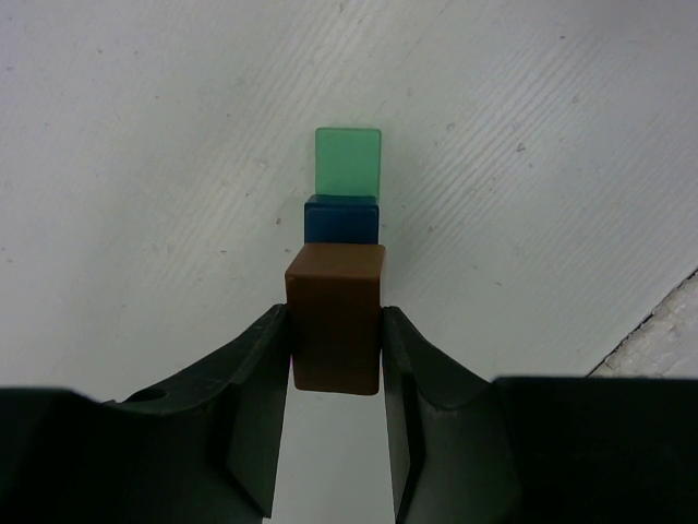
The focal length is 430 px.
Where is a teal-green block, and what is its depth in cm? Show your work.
Position in the image: (347, 153)
Opposite edges: (315, 161), (380, 163)
Span in pixels = √((380 − 315)² + (163 − 161)²) = 65 px
Actual span ≈ 3.0 cm
Depth = focal length × actual span ÷ span in pixels = 430 × 3.0 ÷ 65 = 19.8 cm
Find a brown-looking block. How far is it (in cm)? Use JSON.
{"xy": [333, 278], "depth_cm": 13.4}
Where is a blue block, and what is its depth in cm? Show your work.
Position in the image: (335, 218)
Opposite edges: (304, 219), (377, 220)
Span in pixels = √((377 − 304)² + (220 − 219)²) = 73 px
Actual span ≈ 2.9 cm
Depth = focal length × actual span ÷ span in pixels = 430 × 2.9 ÷ 73 = 17.1 cm
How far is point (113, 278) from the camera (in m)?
0.224
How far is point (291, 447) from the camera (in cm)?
25.3
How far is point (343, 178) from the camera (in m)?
0.198
